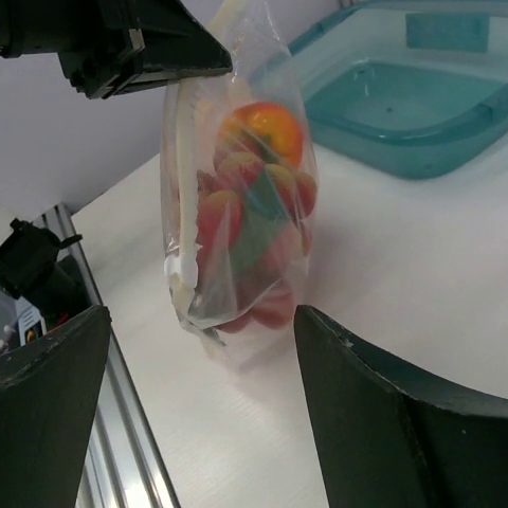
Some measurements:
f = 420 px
Question: whats the distance to the bag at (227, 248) from the gripper fingers
Measure in meters.
Answer: 0.116

